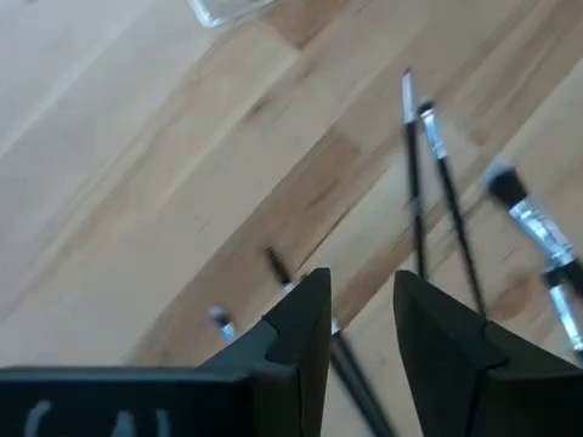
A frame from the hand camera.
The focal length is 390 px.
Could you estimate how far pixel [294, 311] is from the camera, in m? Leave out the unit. 0.077
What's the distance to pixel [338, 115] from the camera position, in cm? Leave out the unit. 23.9
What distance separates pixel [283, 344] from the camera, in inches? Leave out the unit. 2.5
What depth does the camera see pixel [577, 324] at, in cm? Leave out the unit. 21.9
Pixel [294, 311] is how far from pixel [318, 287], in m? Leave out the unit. 0.016
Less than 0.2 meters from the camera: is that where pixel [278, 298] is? no
